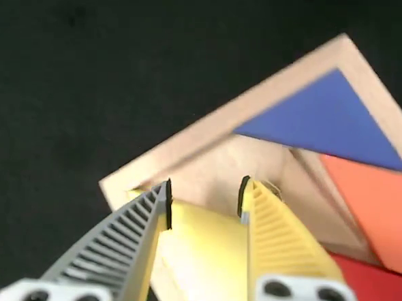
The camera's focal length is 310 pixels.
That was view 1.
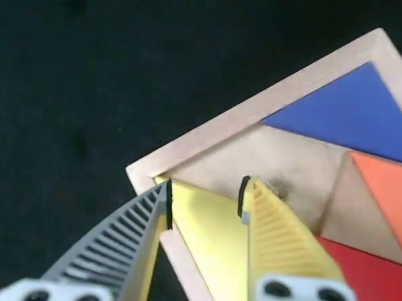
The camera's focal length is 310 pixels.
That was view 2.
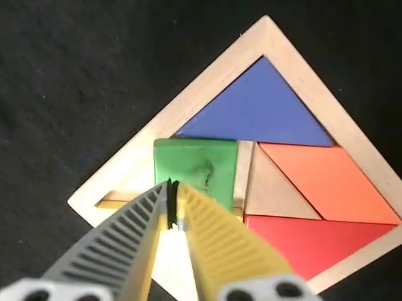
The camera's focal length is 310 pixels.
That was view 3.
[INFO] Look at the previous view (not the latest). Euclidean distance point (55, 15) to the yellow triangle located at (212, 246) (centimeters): 13.5
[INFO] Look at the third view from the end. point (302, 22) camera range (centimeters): 13.2
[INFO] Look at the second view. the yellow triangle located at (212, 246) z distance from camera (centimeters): 14.3
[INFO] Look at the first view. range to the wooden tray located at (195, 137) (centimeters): 14.1
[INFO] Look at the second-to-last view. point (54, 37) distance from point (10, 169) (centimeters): 7.0
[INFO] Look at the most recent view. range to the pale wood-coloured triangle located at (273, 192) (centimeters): 14.6
